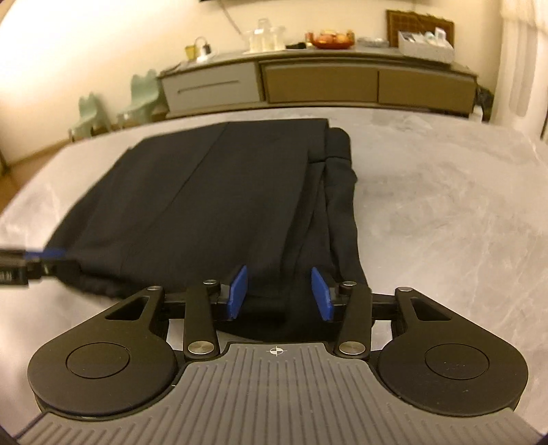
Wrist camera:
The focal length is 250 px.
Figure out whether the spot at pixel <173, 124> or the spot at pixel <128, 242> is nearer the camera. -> the spot at pixel <128, 242>
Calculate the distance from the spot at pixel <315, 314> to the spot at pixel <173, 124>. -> 48.1 cm
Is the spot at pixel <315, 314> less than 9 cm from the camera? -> no
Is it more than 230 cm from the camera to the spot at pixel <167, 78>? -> no
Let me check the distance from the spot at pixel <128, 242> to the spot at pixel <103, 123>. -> 245.8 cm
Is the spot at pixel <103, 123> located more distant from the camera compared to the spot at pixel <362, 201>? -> yes
